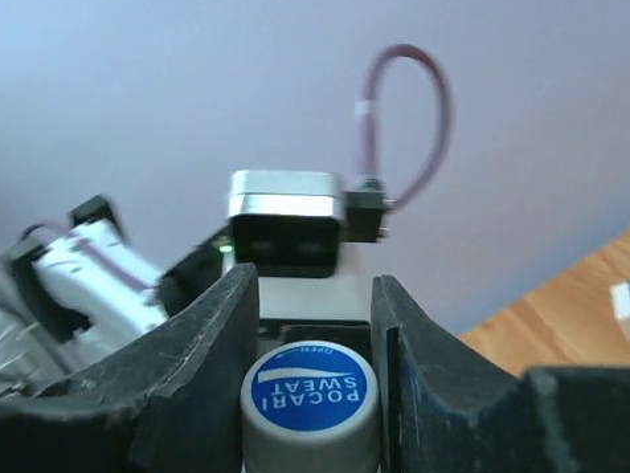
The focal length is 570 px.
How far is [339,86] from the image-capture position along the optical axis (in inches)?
29.07

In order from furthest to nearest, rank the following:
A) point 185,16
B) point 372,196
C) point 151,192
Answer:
point 151,192 → point 185,16 → point 372,196

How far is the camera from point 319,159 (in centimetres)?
75.8

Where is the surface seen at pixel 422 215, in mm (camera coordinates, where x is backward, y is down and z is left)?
(-778, -30, -149)

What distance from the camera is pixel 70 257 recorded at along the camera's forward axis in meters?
0.46

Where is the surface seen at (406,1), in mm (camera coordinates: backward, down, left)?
(-716, -303, -119)

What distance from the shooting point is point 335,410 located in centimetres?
11.1

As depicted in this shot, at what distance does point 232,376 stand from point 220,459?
0.051 feet

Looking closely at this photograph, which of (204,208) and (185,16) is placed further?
(204,208)

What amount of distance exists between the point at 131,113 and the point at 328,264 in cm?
59.6

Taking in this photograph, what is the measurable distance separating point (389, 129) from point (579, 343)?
0.35 metres

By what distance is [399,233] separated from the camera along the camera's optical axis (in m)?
0.78

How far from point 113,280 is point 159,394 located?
38.8 cm

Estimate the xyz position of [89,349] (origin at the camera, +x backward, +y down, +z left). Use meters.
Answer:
(-0.522, 0.100, 0.202)

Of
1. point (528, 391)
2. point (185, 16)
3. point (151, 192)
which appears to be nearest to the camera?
point (528, 391)

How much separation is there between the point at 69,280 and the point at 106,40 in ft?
1.30

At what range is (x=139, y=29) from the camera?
71.5cm

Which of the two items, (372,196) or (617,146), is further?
(617,146)

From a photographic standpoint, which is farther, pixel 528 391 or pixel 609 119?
pixel 609 119

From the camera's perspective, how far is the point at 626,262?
695 millimetres

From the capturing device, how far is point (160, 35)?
28.24 inches

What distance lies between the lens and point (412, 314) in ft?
0.36

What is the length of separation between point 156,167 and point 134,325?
390mm
